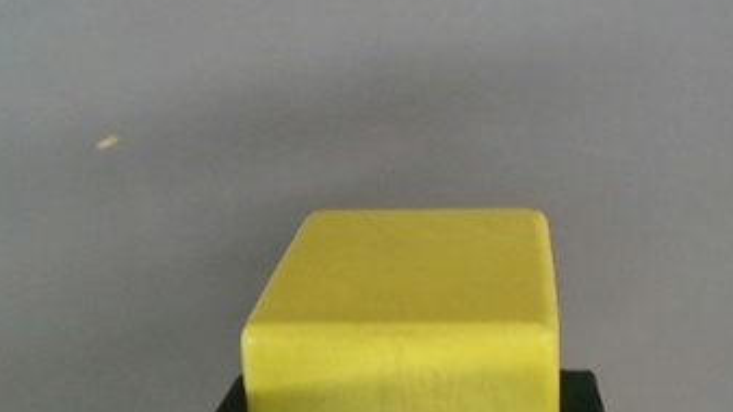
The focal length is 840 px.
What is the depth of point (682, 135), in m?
0.34
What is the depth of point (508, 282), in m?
0.14
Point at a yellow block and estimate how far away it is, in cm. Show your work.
Pixel: (404, 330)
Endpoints: (250, 398), (558, 398)
Apparent size = 558 - 250 = 308 px
Actual size: about 4.8 cm
Depth = focal length * actual size / apparent size = 840 * 4.8 / 308 = 13.1 cm
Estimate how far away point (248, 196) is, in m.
0.35
